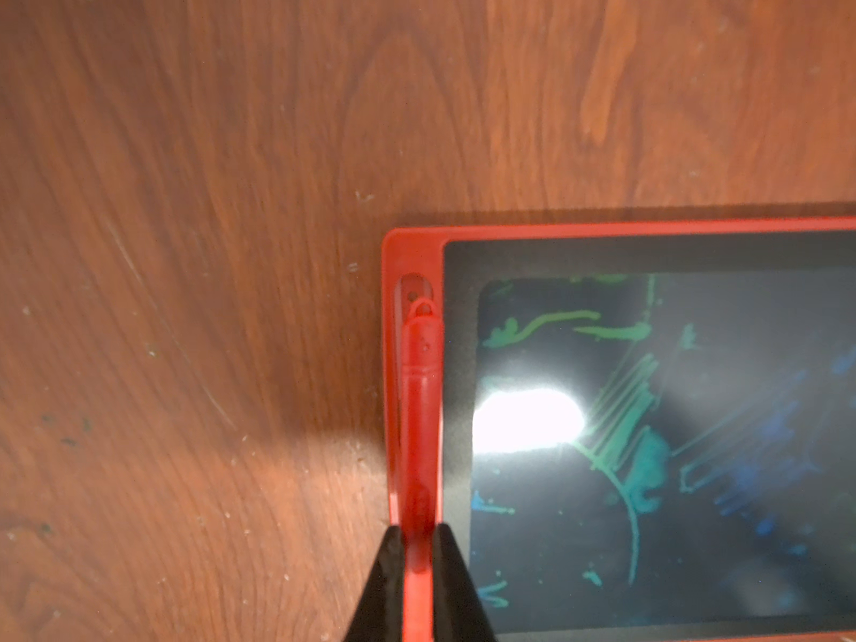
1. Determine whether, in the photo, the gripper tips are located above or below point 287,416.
below
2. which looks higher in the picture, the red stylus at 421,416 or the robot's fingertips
the red stylus at 421,416
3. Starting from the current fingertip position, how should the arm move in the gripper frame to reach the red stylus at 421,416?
0 millimeters to the left, 35 millimeters up and 2 millimeters forward
